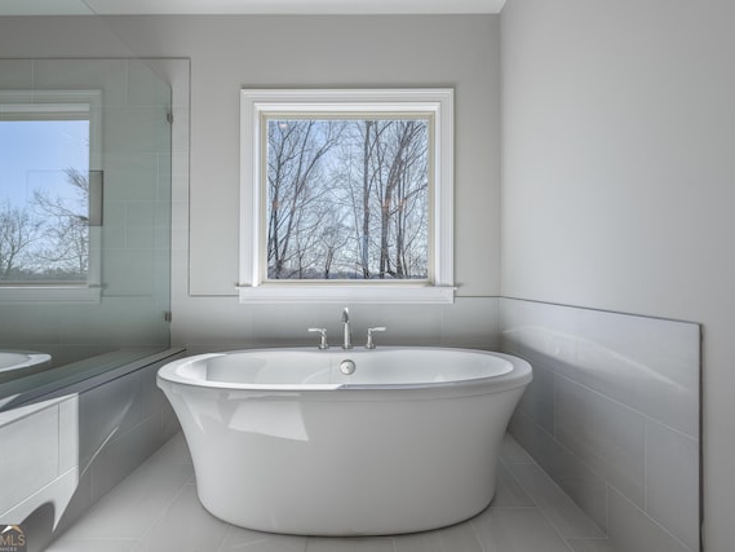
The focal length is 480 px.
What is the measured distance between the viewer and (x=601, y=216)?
175cm

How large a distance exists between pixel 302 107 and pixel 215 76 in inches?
21.6

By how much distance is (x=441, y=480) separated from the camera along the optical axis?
5.66 feet

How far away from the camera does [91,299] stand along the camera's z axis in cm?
211

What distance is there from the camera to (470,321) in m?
2.87

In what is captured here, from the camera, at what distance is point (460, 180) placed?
2.87 m

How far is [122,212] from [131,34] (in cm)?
125

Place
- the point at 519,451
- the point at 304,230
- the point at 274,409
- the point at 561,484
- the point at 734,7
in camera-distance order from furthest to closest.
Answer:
the point at 304,230, the point at 519,451, the point at 561,484, the point at 274,409, the point at 734,7

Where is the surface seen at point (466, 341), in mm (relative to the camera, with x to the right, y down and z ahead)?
(593, 394, 2866)

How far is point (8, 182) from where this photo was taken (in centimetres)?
162

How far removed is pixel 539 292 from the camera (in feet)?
7.55

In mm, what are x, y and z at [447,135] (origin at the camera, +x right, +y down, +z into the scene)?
(475, -836, 2846)

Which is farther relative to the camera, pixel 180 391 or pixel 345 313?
pixel 345 313

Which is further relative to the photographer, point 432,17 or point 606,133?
point 432,17

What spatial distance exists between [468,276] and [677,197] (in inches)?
61.2

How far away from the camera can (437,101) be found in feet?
9.35

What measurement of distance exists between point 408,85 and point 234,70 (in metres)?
1.04

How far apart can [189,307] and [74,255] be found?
0.90 meters

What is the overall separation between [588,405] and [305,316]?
1573mm

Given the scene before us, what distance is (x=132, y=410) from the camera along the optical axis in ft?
7.33

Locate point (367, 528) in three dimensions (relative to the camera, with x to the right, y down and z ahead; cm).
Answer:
(0, 89, 168)

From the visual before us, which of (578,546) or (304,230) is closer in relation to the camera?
(578,546)

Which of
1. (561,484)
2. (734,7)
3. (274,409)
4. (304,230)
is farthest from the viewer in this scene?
(304,230)
